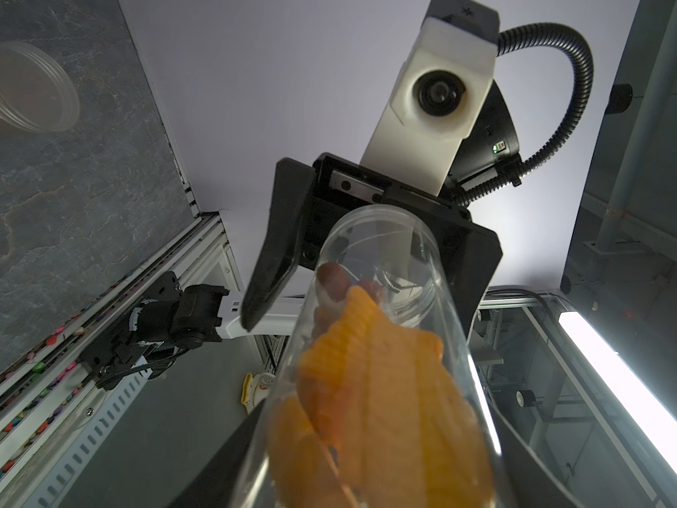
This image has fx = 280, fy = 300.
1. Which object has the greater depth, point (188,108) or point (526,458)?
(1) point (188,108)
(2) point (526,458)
1
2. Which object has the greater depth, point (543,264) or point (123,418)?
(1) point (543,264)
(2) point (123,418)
1
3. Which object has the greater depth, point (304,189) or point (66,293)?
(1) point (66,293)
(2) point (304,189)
1
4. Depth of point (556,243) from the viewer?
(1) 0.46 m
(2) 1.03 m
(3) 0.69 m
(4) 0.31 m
3
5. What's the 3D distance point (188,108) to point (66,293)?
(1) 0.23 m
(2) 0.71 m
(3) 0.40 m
3
